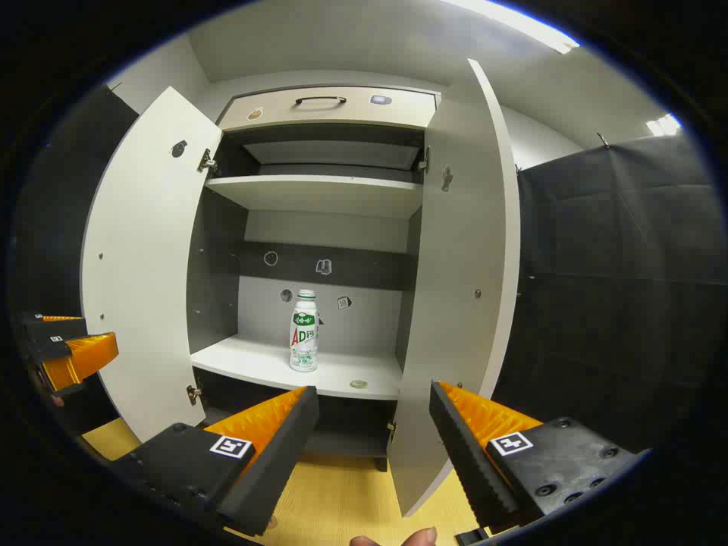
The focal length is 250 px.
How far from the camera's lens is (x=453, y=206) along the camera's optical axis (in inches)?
10.62

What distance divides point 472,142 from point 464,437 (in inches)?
11.09

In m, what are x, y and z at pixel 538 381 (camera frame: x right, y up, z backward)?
(0.755, -0.530, -0.751)

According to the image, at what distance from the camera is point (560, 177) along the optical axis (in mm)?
779

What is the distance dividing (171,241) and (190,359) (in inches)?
11.50

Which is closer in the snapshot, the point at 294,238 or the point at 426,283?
the point at 426,283

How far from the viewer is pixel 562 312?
738mm

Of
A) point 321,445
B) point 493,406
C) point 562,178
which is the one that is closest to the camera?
point 493,406

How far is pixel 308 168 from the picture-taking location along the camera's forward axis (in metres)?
0.683

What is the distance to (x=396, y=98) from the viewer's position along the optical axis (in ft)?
1.352

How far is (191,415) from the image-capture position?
0.357m

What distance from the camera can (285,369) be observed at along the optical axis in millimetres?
488

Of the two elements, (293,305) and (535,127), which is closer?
(293,305)

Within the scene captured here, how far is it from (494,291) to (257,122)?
1.847 feet

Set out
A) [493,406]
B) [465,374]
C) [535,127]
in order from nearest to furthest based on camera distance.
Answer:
[493,406], [465,374], [535,127]

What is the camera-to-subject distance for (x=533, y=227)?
0.949 meters

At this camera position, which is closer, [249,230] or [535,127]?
[249,230]

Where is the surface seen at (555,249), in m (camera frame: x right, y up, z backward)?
(0.829, 0.121, -0.813)

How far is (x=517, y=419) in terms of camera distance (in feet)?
0.246

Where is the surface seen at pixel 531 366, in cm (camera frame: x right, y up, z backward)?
(74.3, -46.6, -81.4)

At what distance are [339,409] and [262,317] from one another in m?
0.399

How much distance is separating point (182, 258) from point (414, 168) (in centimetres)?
63.9

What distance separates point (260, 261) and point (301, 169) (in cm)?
34.8
